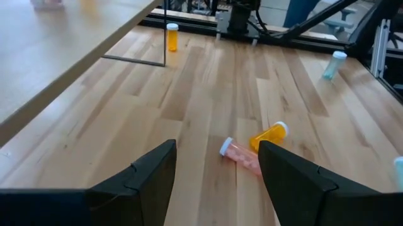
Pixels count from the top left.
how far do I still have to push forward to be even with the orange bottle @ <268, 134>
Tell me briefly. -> 18.9 centimetres along the approach axis.
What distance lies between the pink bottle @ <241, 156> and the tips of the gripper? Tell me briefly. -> About 17.8 centimetres straight-line.
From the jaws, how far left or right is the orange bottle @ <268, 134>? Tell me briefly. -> Close to 9.0 centimetres to the right.
